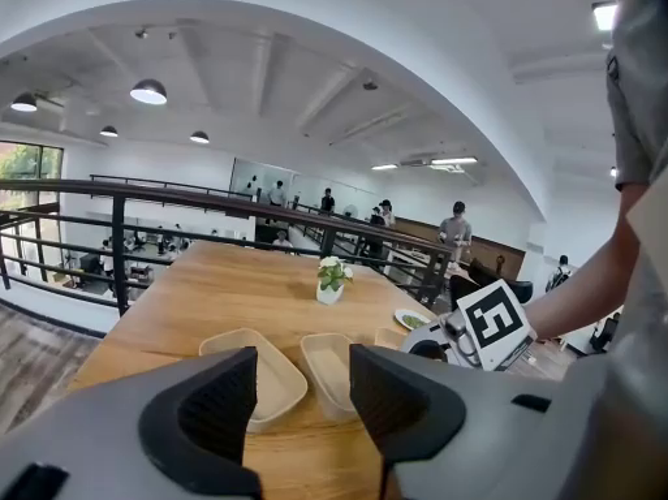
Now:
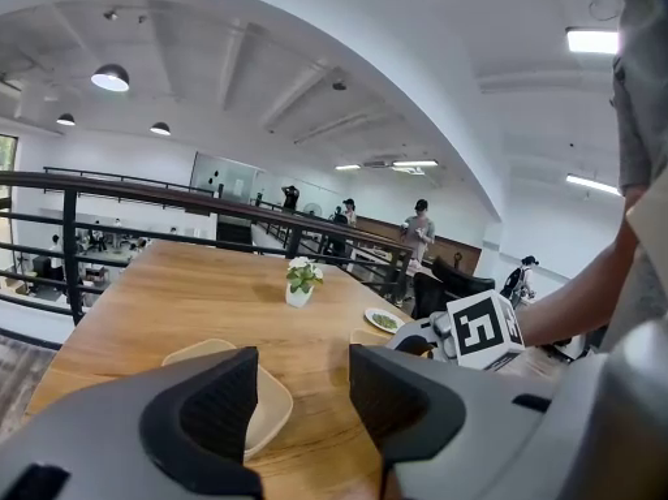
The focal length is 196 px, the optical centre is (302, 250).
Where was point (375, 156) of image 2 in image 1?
[412, 155]
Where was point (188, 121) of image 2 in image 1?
[225, 129]
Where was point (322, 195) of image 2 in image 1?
[359, 197]
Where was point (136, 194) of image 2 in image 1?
[178, 199]
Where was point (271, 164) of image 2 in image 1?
[307, 167]
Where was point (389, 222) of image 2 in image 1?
[429, 222]
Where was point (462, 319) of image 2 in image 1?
[476, 313]
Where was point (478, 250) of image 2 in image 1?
[522, 253]
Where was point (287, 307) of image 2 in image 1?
[317, 304]
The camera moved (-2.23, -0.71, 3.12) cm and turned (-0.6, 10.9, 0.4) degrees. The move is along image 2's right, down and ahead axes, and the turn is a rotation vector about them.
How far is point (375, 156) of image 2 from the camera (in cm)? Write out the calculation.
In image 1: (412, 155)
Lens distortion: too large to triangulate
Estimated depth: about 501.9 cm
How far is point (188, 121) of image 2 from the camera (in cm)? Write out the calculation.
In image 1: (225, 129)
Lens distortion: too large to triangulate
Estimated depth: about 424.4 cm
